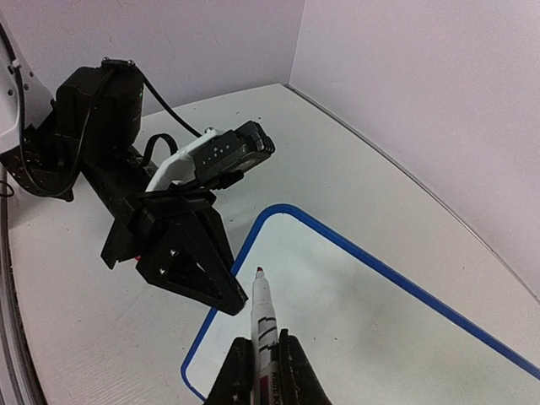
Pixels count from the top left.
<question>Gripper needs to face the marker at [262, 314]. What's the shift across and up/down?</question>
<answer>Left by 0.3 centimeters, up by 0.4 centimeters.</answer>
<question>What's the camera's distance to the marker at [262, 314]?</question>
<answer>10.4 centimeters.</answer>
